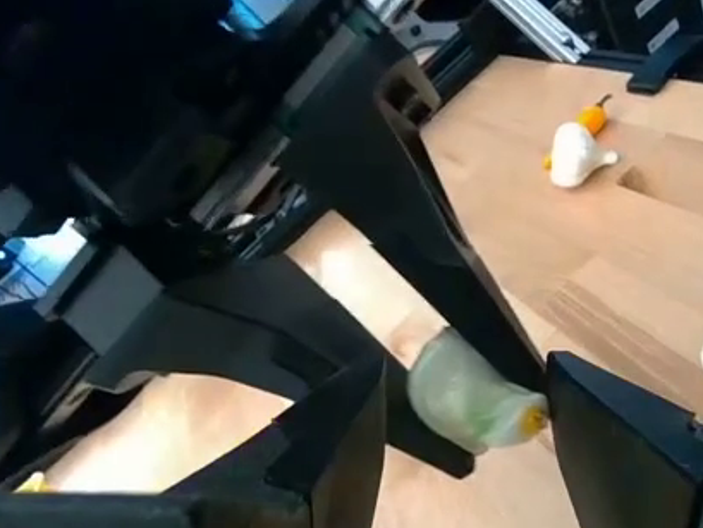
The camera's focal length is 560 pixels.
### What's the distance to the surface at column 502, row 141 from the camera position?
43.5 cm.

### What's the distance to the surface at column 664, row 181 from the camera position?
30.0 cm.

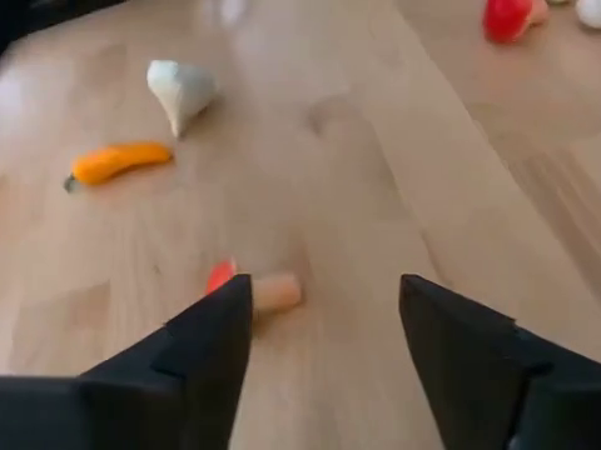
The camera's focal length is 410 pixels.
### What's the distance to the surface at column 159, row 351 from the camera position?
6.4 cm.

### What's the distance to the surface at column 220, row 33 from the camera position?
28.6 cm.

